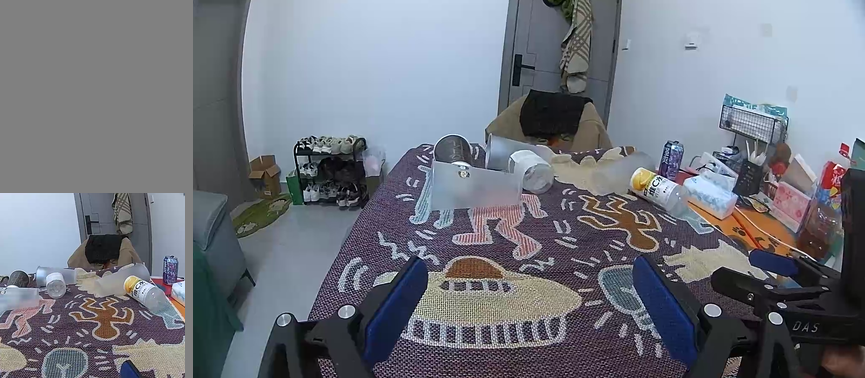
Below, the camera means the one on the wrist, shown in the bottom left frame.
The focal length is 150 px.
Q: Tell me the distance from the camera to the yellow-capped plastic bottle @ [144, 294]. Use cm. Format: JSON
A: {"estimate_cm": 38.6}
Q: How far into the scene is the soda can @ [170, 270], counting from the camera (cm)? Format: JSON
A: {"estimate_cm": 56.3}
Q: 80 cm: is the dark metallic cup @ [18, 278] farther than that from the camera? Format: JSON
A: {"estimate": false}
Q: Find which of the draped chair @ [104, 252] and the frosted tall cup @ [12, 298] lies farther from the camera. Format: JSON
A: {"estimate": "draped chair"}
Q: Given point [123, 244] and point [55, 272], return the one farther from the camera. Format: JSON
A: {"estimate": "point [123, 244]"}
